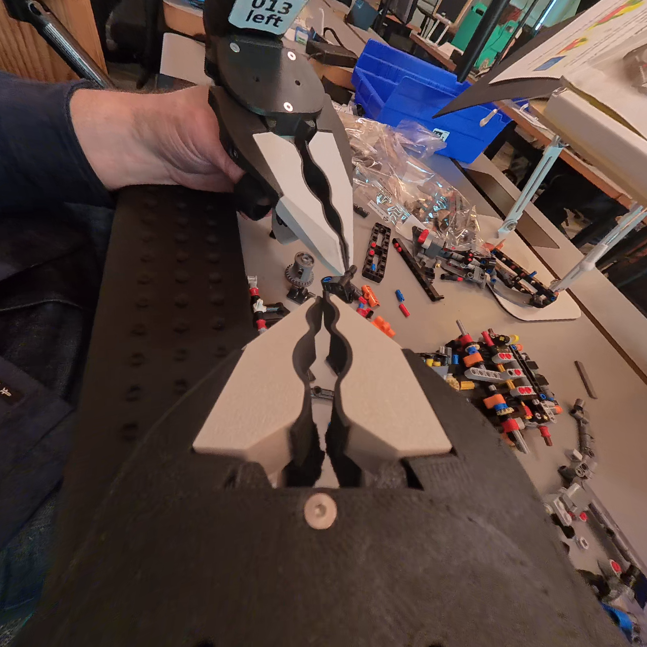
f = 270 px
The depth at point x=52, y=298 is 0.251 m.
The image puts point x=548, y=629 at a depth of 0.038 m.
The direct distance between point x=147, y=80 and point x=2, y=123 works out to 1.891 m.
Comparing point x=67, y=621 with point x=66, y=136, the nearer to the camera is point x=67, y=621.
